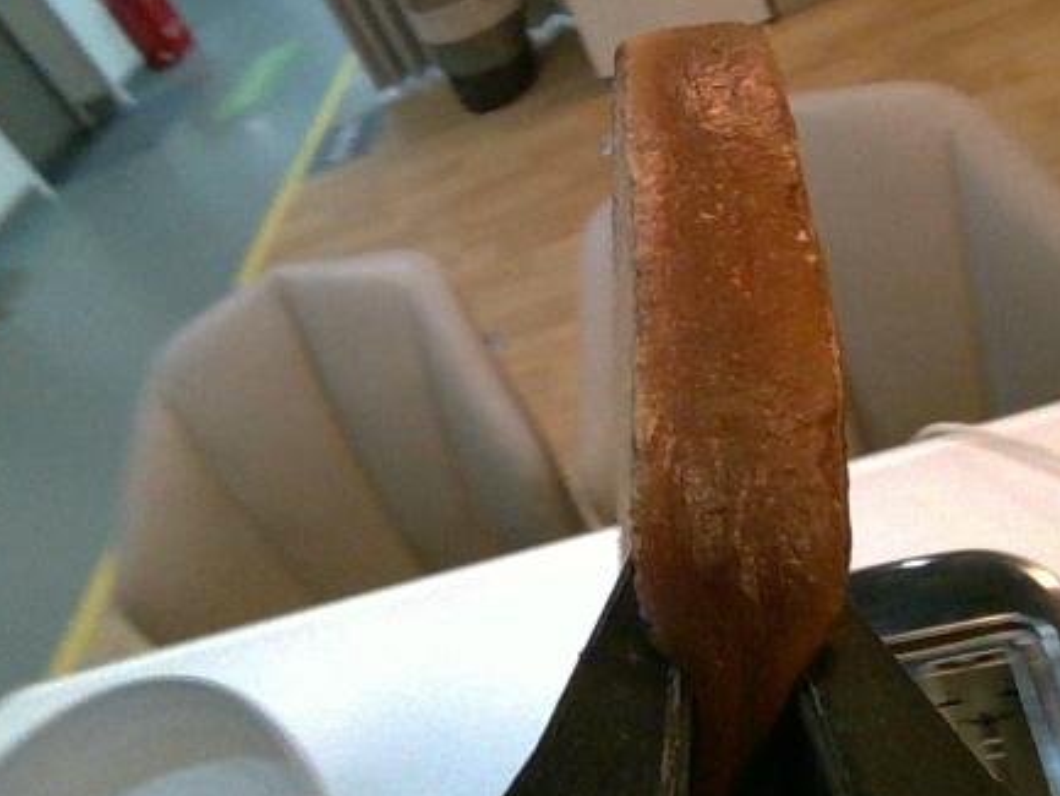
How wide does the bread at (738,464) measure, in m? Format: JSON
Answer:
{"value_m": 0.02}
Measure the bread at (738,464) to the plate at (160,789), straight line. Report lengths in m. Format: JSON
Answer:
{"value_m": 0.33}
Which is farther from the spot the photo was taken from, the bread at (738,464) or the plate at (160,789)? Format: JSON
Answer:
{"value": "plate"}
